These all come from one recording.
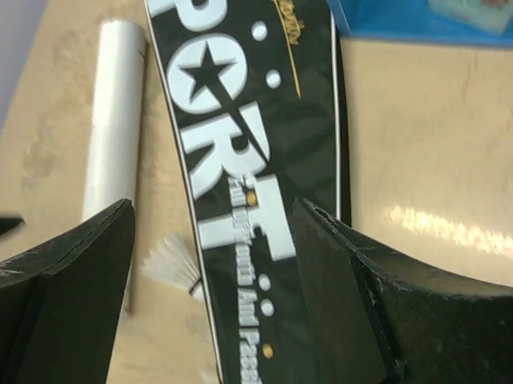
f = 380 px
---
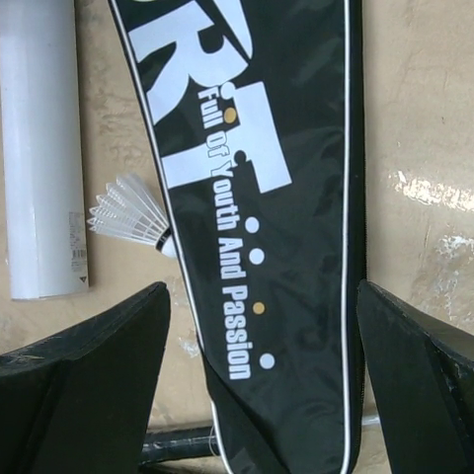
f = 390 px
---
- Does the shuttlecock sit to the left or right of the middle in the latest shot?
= left
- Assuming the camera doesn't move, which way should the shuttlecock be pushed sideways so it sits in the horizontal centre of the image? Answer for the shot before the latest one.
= right
